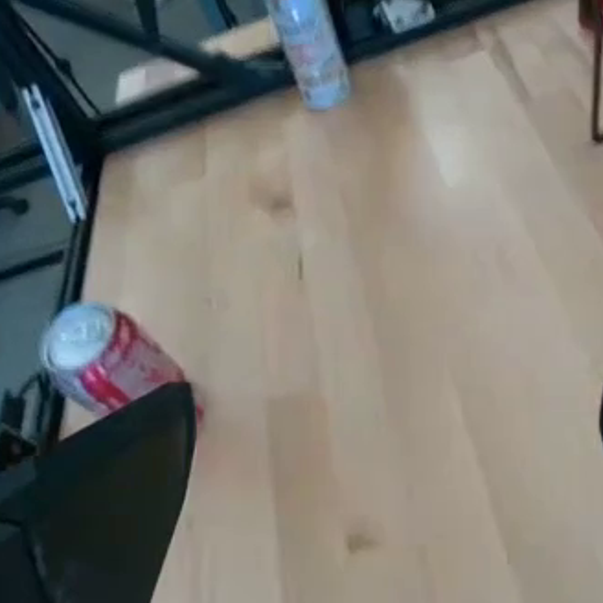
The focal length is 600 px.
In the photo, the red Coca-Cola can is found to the left of the gripper.
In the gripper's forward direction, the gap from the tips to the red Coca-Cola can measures 25 cm.
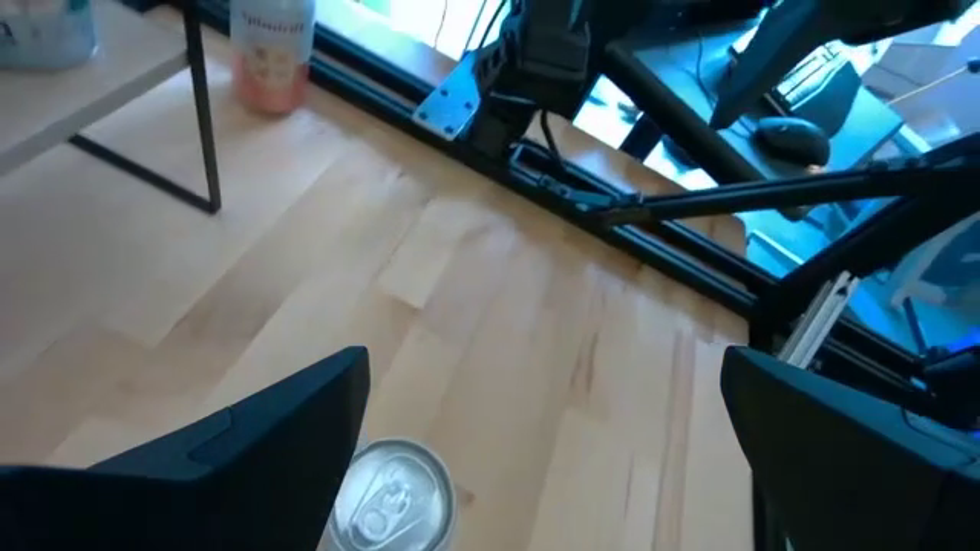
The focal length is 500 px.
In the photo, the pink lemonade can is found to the left of the gripper.
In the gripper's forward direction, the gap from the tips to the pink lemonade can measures 35 cm.
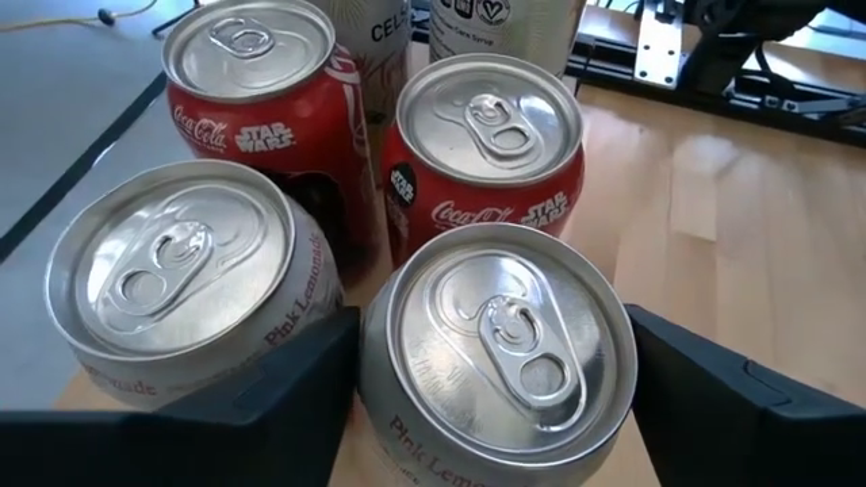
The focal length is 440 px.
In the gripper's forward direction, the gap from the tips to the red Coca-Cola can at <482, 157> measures 2 cm.
